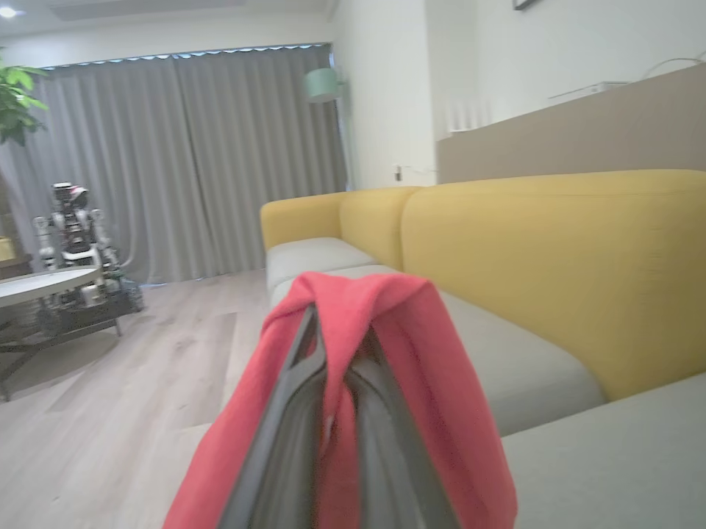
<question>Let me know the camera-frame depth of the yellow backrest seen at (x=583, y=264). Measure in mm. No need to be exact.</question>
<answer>725 millimeters</answer>
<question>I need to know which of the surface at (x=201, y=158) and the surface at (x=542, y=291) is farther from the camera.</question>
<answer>the surface at (x=201, y=158)</answer>
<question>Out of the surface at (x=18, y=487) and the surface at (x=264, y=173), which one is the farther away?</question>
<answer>the surface at (x=264, y=173)</answer>
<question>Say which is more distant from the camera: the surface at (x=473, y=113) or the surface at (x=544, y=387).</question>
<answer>the surface at (x=473, y=113)</answer>
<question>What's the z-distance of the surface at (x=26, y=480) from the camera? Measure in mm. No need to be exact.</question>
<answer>958 millimeters</answer>
